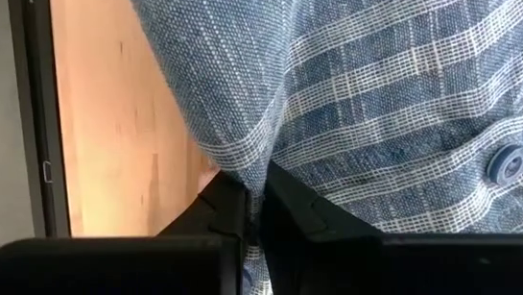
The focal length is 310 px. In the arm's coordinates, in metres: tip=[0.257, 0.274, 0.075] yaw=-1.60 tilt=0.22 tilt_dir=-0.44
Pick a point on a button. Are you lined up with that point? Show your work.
Button: pixel (509, 161)
Going straight down, the gripper lands at: (232, 131)
Offset right in the image ≈ 0.106 m
Offset up in the image ≈ 0.000 m
Image right, in the arm's axes = (cos(yaw), sin(yaw)) = (cos(-1.60), sin(-1.60)) = (-0.029, -1.000)
Image up, in the arm's axes = (-sin(yaw), cos(yaw)) = (1.000, -0.029)
Move = offset right × image right + offset up × image up = 0.106 × (-0.029, -1.000) + 0.000 × (1.000, -0.029) = (-0.003, -0.106) m
Target = tip + move = (0.257, 0.274) + (-0.003, -0.106) = (0.254, 0.168) m
Length of the move = √((-0.003)² + (-0.106)²) = 0.106 m
Lined up (within 0.02 m)? 0.106 ≥ 0.02, so no
